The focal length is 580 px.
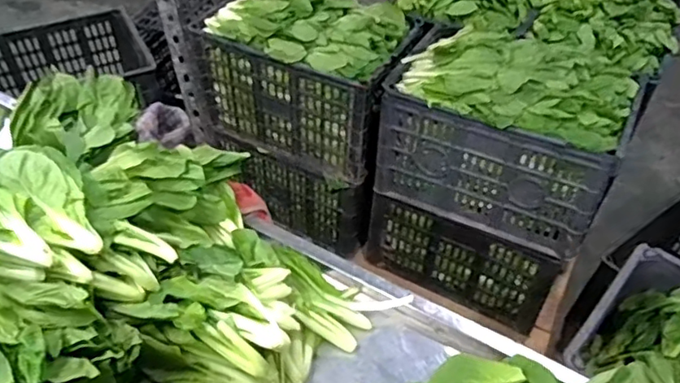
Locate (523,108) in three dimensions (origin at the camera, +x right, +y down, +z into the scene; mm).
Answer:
(354, -159, 1131)

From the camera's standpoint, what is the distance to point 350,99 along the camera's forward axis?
1260mm

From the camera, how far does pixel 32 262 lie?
0.49 meters

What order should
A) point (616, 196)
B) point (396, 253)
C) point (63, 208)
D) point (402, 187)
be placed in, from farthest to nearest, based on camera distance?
point (616, 196) > point (396, 253) > point (402, 187) > point (63, 208)

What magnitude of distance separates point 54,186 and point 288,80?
0.82 metres

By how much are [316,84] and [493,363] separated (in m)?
0.82

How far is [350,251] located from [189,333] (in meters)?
1.06

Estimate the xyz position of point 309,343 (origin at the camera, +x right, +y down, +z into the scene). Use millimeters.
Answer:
(-35, 172, 645)

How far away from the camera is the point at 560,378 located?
0.62 m

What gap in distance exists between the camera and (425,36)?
140.7 cm

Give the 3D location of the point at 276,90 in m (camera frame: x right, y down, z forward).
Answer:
(-0.147, -0.233, 1.352)

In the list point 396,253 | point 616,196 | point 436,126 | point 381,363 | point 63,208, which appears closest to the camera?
point 63,208

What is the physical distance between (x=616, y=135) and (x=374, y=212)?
57.8cm

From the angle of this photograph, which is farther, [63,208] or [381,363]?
[381,363]

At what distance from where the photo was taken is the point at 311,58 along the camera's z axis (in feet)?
4.13

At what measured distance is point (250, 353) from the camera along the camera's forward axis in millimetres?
547

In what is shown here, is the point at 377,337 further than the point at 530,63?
No

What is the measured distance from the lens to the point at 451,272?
146.6 cm

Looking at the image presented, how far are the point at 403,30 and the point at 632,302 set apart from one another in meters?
0.78

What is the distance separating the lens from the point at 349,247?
1583 mm

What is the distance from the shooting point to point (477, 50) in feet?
4.12

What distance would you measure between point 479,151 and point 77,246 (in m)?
0.86

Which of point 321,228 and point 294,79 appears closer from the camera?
point 294,79
